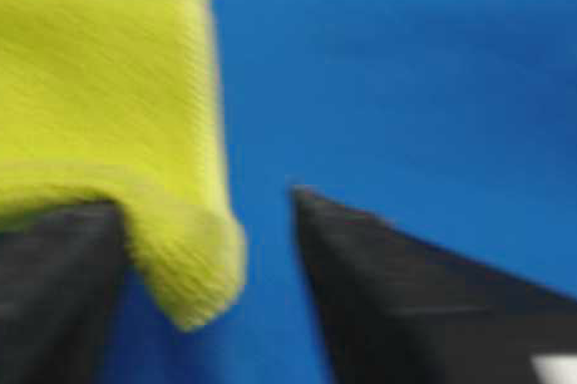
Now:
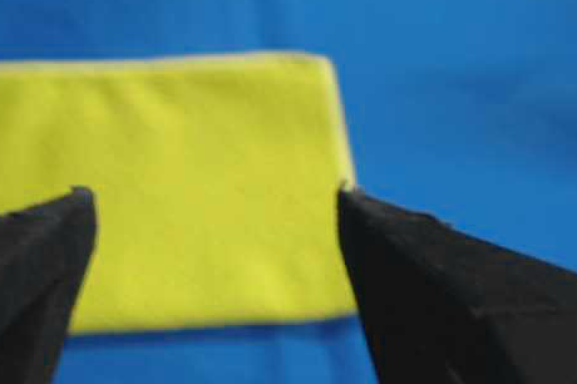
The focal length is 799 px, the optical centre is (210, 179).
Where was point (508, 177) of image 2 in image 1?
[573, 190]
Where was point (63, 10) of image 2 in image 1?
out of view
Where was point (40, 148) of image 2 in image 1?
out of view
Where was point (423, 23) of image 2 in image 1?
out of view
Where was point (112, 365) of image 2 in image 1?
out of view
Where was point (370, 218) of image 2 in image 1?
on the gripper
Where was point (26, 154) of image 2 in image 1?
out of view
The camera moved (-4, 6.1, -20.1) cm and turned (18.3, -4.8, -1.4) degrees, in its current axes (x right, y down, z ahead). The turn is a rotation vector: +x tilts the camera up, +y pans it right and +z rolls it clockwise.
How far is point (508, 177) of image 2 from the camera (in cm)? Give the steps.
Same point in image 1: (573, 190)
Lens distortion: small
Without the rotation = (573, 190) rotated by (-18.3, 4.8, 1.4) degrees = (680, 473)
Disparity in y = 473 - 177 = 296 px
Pixels from centre = 473 - 179 = 294 px
Depth = (focal length * move down - pixels from centre * move ahead) / disparity = (799 * 6.1 - 294 * (-20.1)) / 296 = (4873.9 - (-5909.4)) / 296 = 10783.3 / 296 = 36.4 cm
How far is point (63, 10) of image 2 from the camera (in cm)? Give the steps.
Same point in image 1: out of view, so can't triangulate
Depth by eye ≈ 42.6 cm
